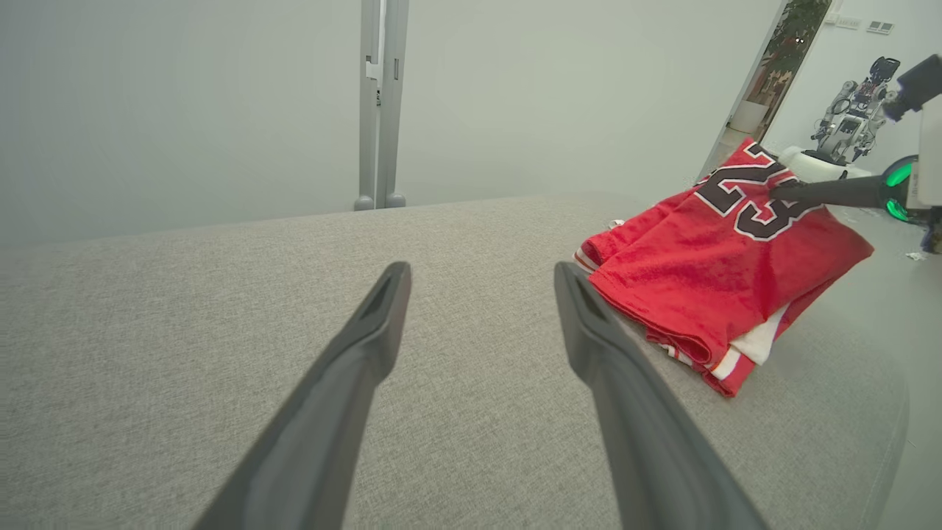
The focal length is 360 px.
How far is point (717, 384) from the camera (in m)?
0.27
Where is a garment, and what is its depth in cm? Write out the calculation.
Position in the image: (707, 257)
Opposite edges: (645, 333), (795, 177)
Span in pixels = √((795 − 645)² + (333 − 177)²) = 216 px
Physical span ≈ 19.2 cm
Depth = focal length × physical span / span in pixels = 360 × 19.2 / 216 = 32.0 cm
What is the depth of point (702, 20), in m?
0.86
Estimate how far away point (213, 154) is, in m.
0.56
